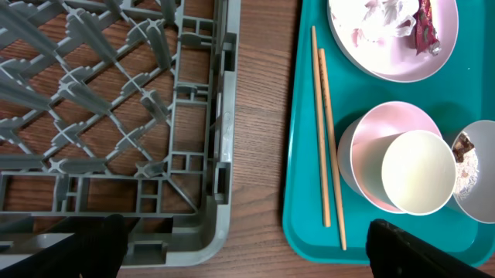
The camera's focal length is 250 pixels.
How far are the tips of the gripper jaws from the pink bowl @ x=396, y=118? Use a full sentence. The straight-line distance between the gripper tips and the pink bowl @ x=396, y=118 is 26.4 cm.
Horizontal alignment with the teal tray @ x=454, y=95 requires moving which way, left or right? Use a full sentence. To center on the teal tray @ x=454, y=95, the arm must translate right.
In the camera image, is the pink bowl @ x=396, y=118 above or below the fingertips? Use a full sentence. In the camera image, the pink bowl @ x=396, y=118 is above the fingertips.
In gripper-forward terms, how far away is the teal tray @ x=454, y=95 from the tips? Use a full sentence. In the pointing direction, the distance still to close between the jaws and the teal tray @ x=454, y=95 is 27.1 cm.
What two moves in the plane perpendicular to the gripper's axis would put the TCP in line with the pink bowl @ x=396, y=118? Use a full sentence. To line the gripper up with the pink bowl @ x=396, y=118 in its own frame, it should move 17.1 cm to the right and 3.2 cm down.
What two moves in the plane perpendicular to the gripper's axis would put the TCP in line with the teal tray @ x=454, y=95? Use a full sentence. To center the teal tray @ x=454, y=95 on the tool axis, the gripper moves 28.9 cm to the right and 2.5 cm down.
